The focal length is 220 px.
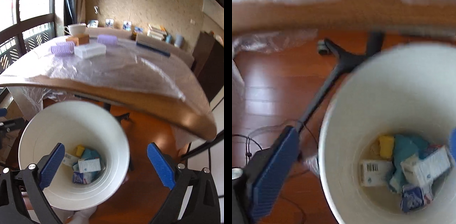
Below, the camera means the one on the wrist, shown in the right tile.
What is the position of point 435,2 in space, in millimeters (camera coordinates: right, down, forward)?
(74, -88, 150)

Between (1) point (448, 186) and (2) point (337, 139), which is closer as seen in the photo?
(2) point (337, 139)

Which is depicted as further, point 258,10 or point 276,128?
point 276,128

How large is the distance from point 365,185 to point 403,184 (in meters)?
0.07

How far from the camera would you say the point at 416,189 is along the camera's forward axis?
1.249 feet

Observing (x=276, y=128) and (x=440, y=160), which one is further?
(x=276, y=128)

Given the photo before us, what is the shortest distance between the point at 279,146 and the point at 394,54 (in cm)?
19.9

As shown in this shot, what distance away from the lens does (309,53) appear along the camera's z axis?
109.2 cm

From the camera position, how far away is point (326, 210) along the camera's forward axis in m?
0.86

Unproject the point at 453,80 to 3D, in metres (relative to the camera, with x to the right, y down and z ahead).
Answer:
(0.154, -0.041, 0.278)

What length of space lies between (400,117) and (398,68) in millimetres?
141

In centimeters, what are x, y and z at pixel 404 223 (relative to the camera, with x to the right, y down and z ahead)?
(9.4, 19.3, 32.8)

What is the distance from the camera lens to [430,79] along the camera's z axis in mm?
289

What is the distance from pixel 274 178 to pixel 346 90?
16.3 cm

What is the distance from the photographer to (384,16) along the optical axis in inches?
5.58

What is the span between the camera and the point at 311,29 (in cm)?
14.3

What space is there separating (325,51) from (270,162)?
3.371 feet

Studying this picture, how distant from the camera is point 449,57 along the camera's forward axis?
249 mm

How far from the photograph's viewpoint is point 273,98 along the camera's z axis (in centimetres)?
100.8

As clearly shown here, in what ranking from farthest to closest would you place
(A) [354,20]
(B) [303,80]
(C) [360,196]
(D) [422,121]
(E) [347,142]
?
(B) [303,80] > (D) [422,121] > (C) [360,196] > (E) [347,142] > (A) [354,20]

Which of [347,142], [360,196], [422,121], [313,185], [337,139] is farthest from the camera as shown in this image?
[313,185]

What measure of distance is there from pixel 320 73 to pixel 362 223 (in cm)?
89.7

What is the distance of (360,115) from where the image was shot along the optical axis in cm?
31.5
